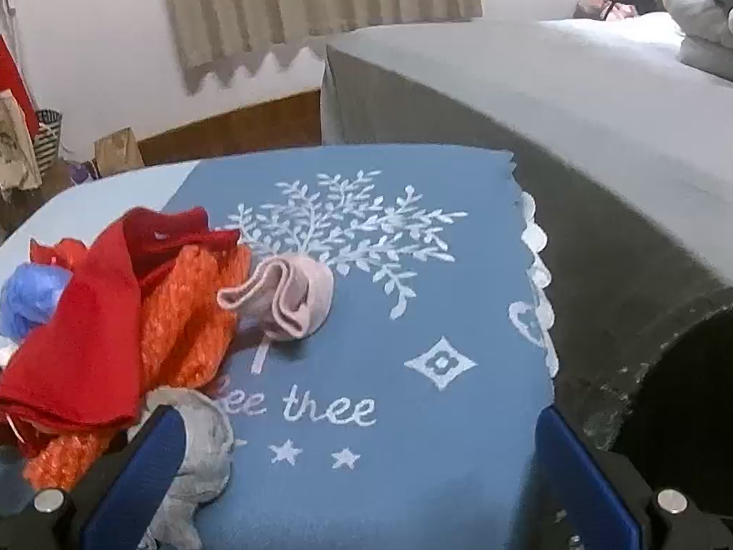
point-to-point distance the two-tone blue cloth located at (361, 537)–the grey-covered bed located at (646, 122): 69cm
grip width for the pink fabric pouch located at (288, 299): 4cm
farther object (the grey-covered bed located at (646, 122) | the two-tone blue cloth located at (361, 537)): the grey-covered bed
